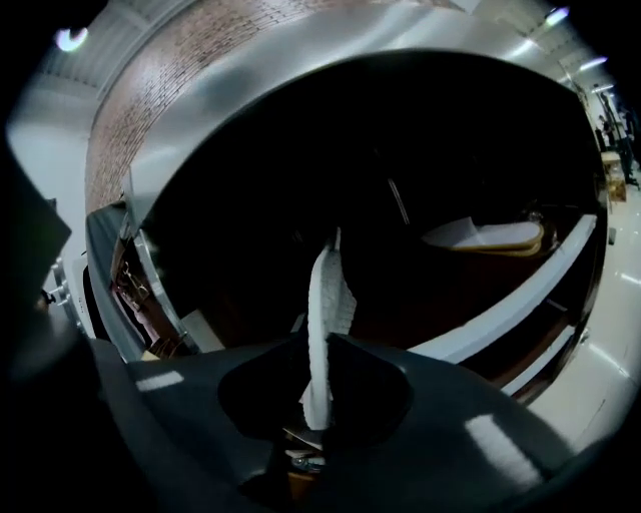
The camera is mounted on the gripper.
Find the distance between the spot at <443, 346> and the camera.

113 mm

Given the spot at <440, 345> and the spot at <405, 209>, return the one farther from the camera.

the spot at <405, 209>

Range to the spot at <426, 348>?

123 mm

distance the spot at <443, 346> and the spot at <440, 345>

3 mm

How much is the distance from the spot at <426, 348> to the spot at <405, 209>?

423 mm

